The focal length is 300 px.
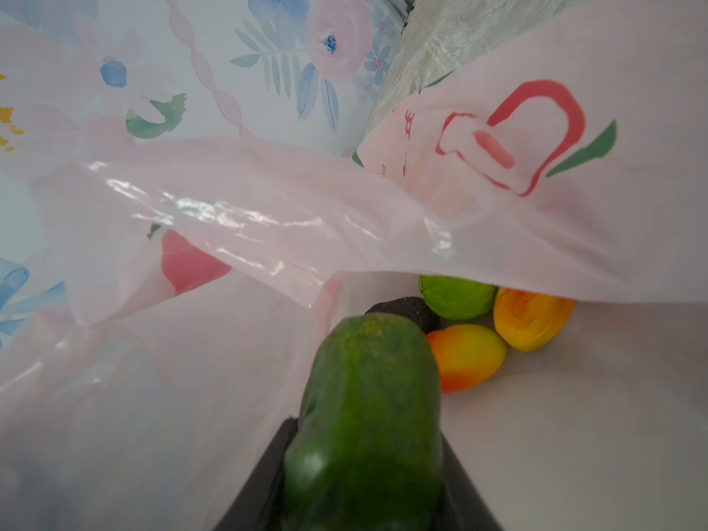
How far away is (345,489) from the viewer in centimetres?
6.0

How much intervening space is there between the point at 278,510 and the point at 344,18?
25.63 inches

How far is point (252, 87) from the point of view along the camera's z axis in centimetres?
47.7

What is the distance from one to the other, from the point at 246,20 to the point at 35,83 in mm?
273

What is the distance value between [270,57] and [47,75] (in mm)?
277

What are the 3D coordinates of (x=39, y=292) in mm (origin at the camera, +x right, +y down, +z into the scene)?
(-411, 33, 396)

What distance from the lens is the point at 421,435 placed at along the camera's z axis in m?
0.066

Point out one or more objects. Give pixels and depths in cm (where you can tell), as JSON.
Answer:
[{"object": "thin translucent pink plastic bag", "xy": [275, 220]}, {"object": "green elongated toy fruit", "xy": [367, 405]}, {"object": "round green toy fruit", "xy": [457, 296], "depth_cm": 23.5}, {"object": "red-orange-yellow toy mango", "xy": [467, 355], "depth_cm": 22.9}, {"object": "orange-yellow toy mango", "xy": [530, 317], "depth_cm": 20.3}]

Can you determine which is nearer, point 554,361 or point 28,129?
point 554,361

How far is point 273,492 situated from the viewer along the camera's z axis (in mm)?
67

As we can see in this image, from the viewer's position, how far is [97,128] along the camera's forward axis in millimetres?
387

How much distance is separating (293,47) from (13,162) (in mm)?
399

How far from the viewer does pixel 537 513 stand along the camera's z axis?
0.198 metres

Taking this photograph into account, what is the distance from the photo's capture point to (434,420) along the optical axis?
0.070 metres

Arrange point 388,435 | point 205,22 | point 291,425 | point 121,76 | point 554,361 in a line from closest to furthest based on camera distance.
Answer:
1. point 388,435
2. point 291,425
3. point 554,361
4. point 121,76
5. point 205,22

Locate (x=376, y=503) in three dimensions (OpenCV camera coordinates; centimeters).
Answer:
(0.5, 4.6, 6.1)

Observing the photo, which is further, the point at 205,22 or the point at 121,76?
the point at 205,22

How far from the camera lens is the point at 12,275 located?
378 mm
